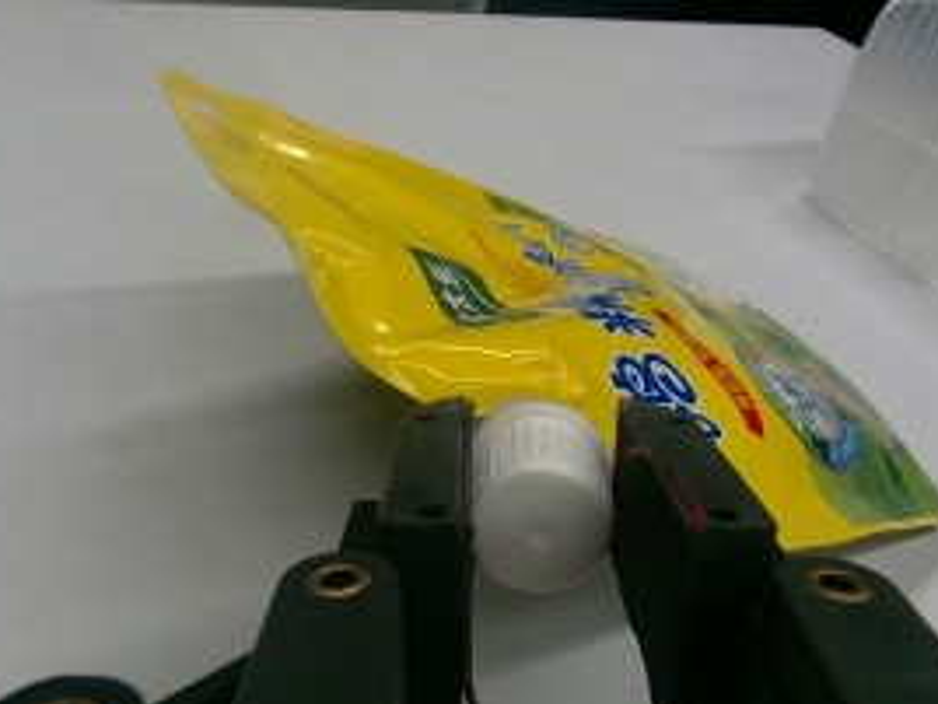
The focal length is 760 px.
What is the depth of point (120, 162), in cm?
28.0
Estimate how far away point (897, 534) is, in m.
0.222
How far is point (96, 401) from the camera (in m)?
0.197
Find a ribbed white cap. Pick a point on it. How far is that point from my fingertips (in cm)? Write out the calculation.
Where the fingertips would meet: pixel (538, 464), depth ≈ 11.2 cm
Ribbed white cap: pixel (544, 499), depth ≈ 9.0 cm
Forward = object depth - fingertip depth = 9.0 - 11.2 = -2.2 cm
Right of the fingertips ≈ -0.1 cm
Down from the fingertips ≈ 0.3 cm
Total distance = √(forward² + right² + down²) = √((-2.2)² + (-0.1)² + 0.3²) = 2.2 cm
